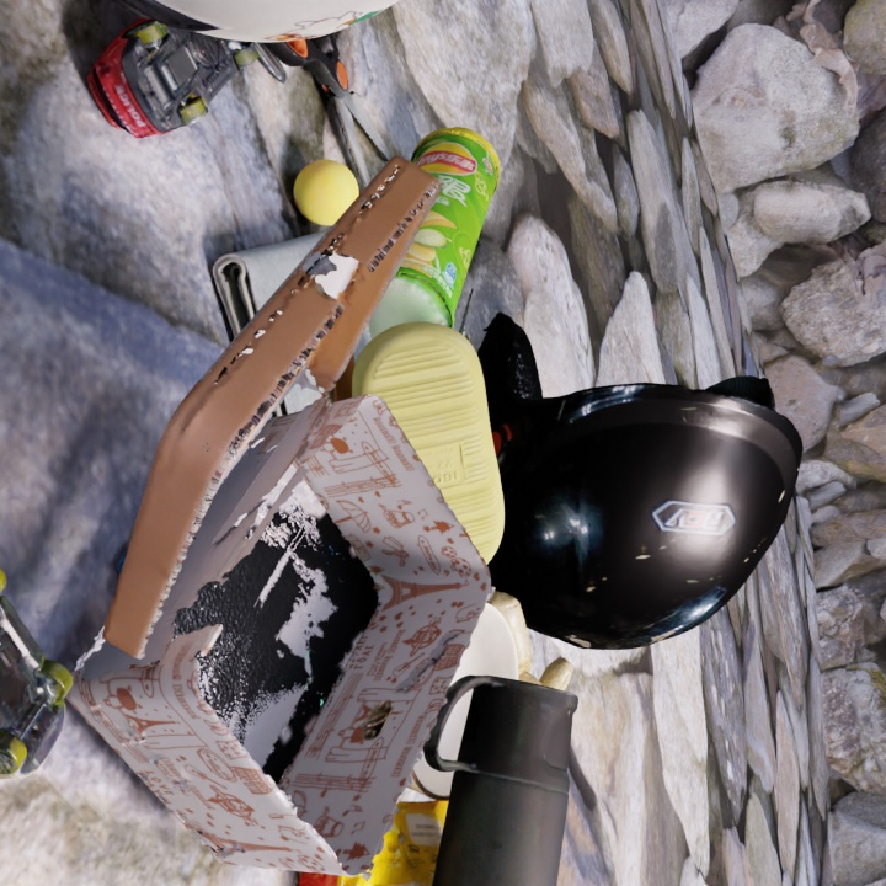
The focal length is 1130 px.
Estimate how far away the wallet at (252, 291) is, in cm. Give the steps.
Edges: (281, 241), (280, 414)
Real span across the line of sight ≈ 10.1 cm
Span in the image = √((281 − 280)² + (414 − 241)²) = 173 px
Distance from the camera = focal length × real span ÷ span in the image = 1130 × 10.1 ÷ 173 = 66.0 cm
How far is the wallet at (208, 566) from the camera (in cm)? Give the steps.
Edges: (278, 436), (98, 676)
Real span across the line of sight ≈ 14.9 cm
Span in the image = √((278 − 98)² + (676 − 436)²) = 300 px
Distance from the camera = focal length × real span ÷ span in the image = 1130 × 14.9 ÷ 300 = 56.1 cm
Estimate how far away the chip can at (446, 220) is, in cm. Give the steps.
Edges: (465, 127), (416, 322)
Real span across the line of sight ≈ 14.3 cm
Span in the image = √((465 − 416)² + (322 − 127)²) = 201 px
Distance from the camera = focal length × real span ÷ span in the image = 1130 × 14.3 ÷ 201 = 80.4 cm
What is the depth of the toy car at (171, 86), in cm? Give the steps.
Edges: (85, 80), (256, 46)
Real span across the line of sight ≈ 8.8 cm
Span in the image = √((256 − 85)² + (80 − 46)²) = 174 px
Distance from the camera = focal length × real span ÷ span in the image = 1130 × 8.8 ÷ 174 = 57.1 cm
